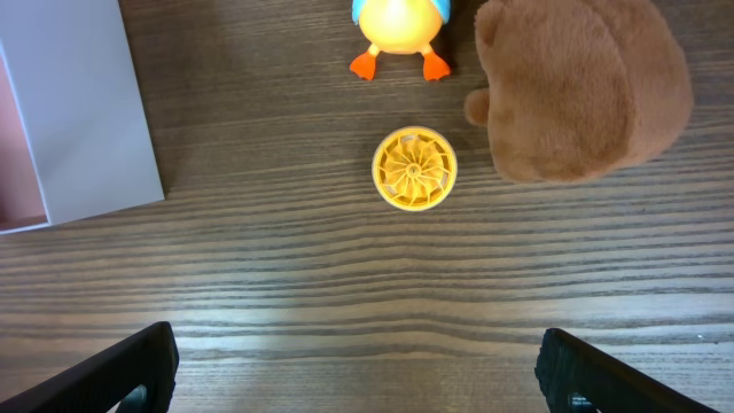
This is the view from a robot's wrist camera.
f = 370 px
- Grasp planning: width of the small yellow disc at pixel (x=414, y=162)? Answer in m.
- 0.051 m
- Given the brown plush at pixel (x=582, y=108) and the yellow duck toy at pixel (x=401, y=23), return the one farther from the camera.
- the yellow duck toy
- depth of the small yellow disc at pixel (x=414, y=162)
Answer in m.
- 0.225 m
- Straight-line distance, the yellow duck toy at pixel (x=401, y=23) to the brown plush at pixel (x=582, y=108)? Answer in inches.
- 3.9 in
